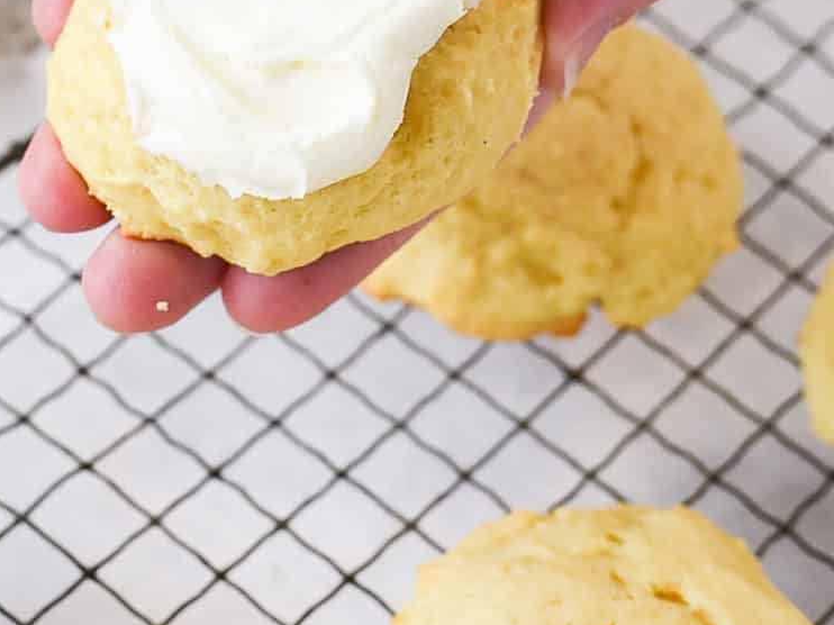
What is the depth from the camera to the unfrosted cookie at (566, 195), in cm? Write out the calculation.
Opposite edges: (700, 71), (446, 329)
Actual size across the line of sight ≈ 6.1 cm
Apparent size = √((700 − 446)² + (329 − 71)²) = 362 px
Focal length ≈ 4800 px
Distance from the camera = focal length × actual size ÷ apparent size = 4800 × 6.1 ÷ 362 = 80.9 cm
